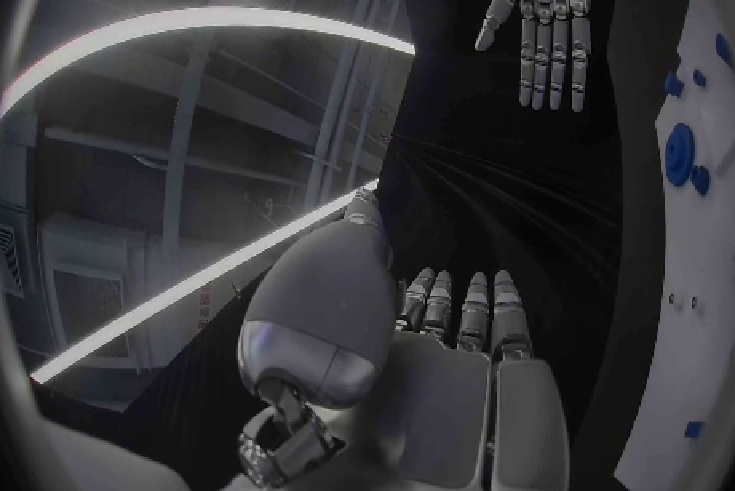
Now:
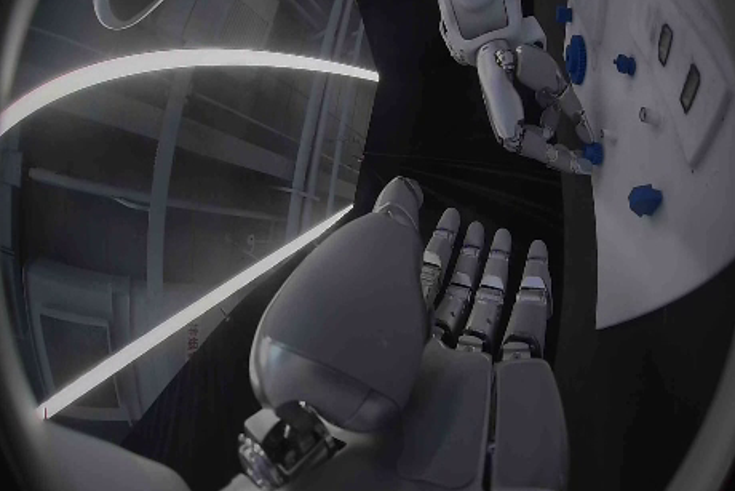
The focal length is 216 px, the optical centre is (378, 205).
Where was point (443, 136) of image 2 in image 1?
[479, 133]
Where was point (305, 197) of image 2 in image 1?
[327, 166]
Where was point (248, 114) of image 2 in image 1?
[273, 74]
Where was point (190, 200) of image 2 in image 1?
[210, 159]
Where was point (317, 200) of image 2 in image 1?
[338, 170]
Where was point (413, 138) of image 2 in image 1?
[446, 127]
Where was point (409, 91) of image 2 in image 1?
[447, 75]
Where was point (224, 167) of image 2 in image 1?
[245, 127]
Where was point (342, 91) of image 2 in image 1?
[373, 60]
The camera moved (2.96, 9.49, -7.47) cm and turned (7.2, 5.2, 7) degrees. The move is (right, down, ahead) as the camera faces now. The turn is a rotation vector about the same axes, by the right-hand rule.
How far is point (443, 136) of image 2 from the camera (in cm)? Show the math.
In image 1: (479, 133)
Lens distortion: too large to triangulate
Depth: about 125.2 cm
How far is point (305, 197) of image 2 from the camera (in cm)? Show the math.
In image 1: (327, 166)
Lens distortion: small
With the camera's turn undone = (327, 166) rotated by (-7.2, -5.2, -7) degrees = (304, 201)
Disparity in y = 201 - 197 = 4 px, too small to triangulate
Depth: about 231.9 cm
